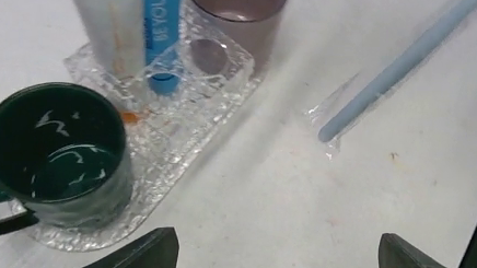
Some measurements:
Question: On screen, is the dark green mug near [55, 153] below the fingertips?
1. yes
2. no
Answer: 2. no

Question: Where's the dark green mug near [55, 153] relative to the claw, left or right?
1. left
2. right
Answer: 1. left

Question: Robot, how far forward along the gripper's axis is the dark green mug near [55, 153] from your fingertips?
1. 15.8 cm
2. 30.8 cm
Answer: 1. 15.8 cm

